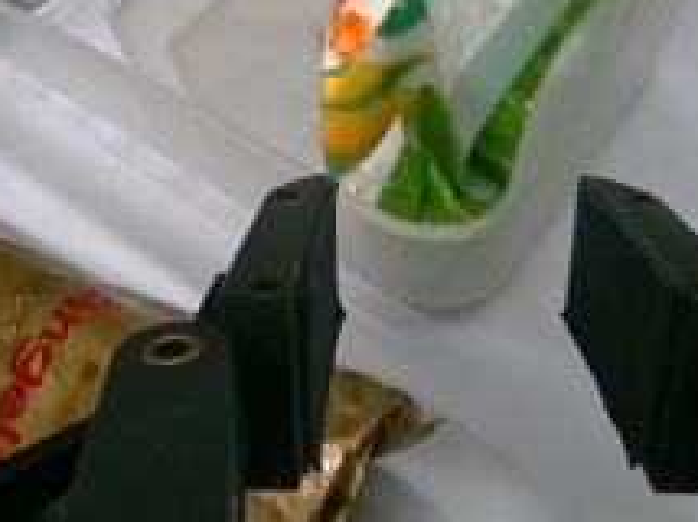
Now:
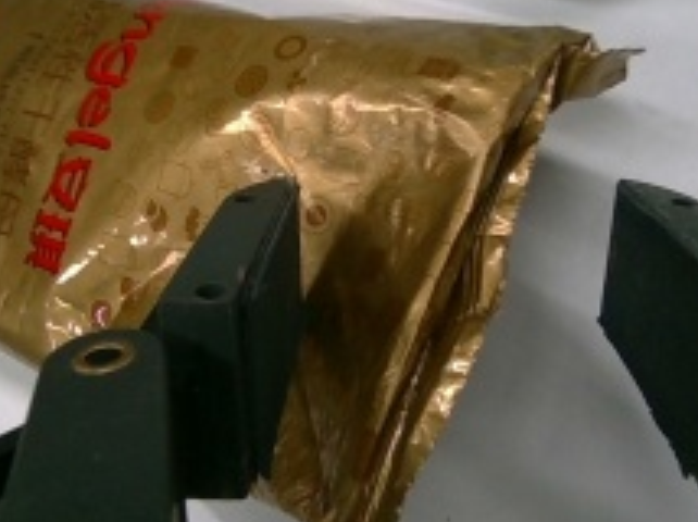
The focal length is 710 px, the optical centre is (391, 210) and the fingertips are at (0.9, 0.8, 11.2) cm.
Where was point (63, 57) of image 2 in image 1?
out of view
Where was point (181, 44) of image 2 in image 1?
[89, 358]
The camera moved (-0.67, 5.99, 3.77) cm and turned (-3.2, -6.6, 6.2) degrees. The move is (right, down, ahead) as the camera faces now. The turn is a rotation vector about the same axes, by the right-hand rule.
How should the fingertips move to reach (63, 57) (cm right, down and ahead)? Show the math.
In image 1: out of view, so can't triangulate
Depth by eye ≈ 13.9 cm
Right of the camera = (x − centre x) × depth ÷ focal length = (63 − 391) × 13.9 ÷ 710 = -6.4 cm
Down from the camera = (y − centre y) × depth ÷ focal length = (57 − 210) × 13.9 ÷ 710 = -3.0 cm
Offset = (right, down, depth) − fingertips = (-6.4, -3.0, 13.9) − (0.9, 0.8, 11.2) = (-7.3, -3.8, 2.7) cm
Between the fingers? no
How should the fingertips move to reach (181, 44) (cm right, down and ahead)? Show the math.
In image 1: (89, 358)
Lens distortion: small
Without the rotation = (89, 358) rotated by (3.2, 6.6, -6.2) degrees = (198, 338)
Shift in y = 338 − 44 = 294 px
Pixels from centre = 338 − 210 = 128 px
Depth = (focal length × move down − pixels from centre × move ahead) ÷ shift = (710 × 5.99 − 128 × 3.77) ÷ 294 = (4252.9 − 482.56) ÷ 294 = 3770.34 ÷ 294 = 12.8 cm
Right of the camera = (x − centre x) × depth ÷ focal length = (181 − 391) × 12.8 ÷ 710 = -3.8 cm
Down from the camera = (y − centre y) × depth ÷ focal length = (44 − 210) × 12.8 ÷ 710 = -3.0 cm
Offset = (right, down, depth) − fingertips = (-3.8, -3.0, 12.8) − (0.9, 0.8, 11.2) = (-4.7, -3.8, 1.6) cm
Between the fingers? no
